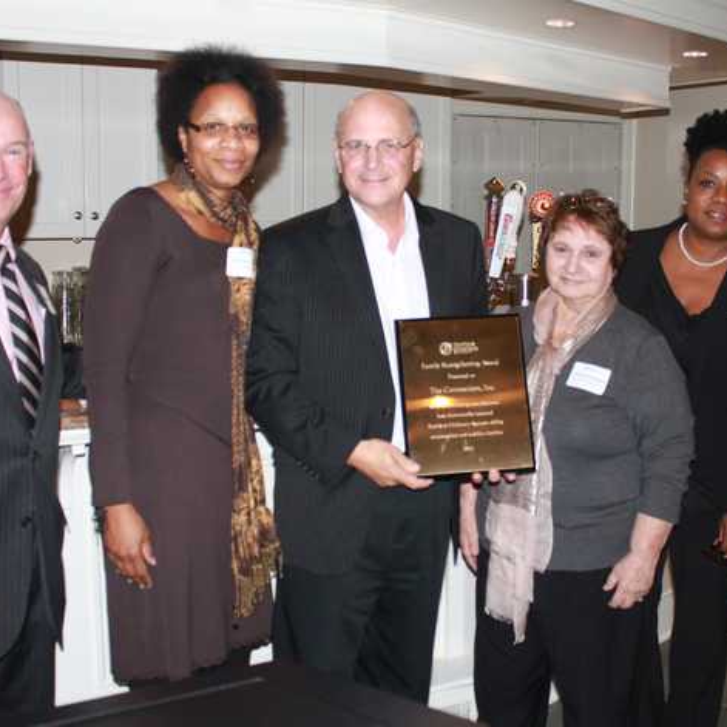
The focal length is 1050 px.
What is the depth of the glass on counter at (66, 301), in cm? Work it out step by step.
Opposite edges: (74, 266), (67, 344)
Real size ≈ 34.9 cm
Size in the image = √((74 - 67)² + (344 - 266)²) = 78 px
Depth = focal length · real size / size in the image = 1050 · 34.9 / 78 = 469.8 cm
